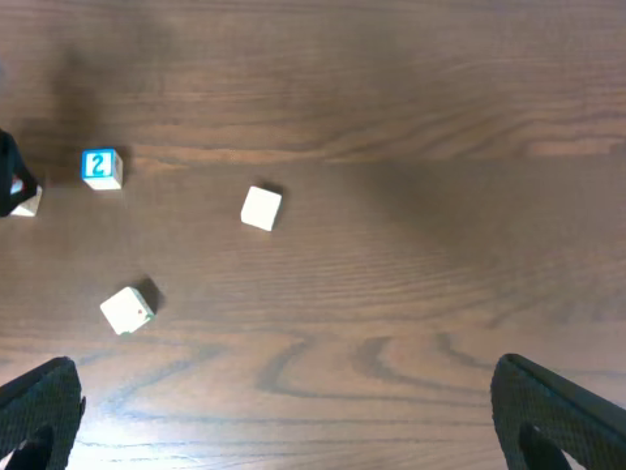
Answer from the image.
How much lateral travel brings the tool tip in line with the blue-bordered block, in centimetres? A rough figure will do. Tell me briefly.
17 cm left or so.
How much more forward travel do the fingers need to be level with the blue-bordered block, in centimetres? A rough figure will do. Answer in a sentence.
The blue-bordered block is 31 cm ahead.
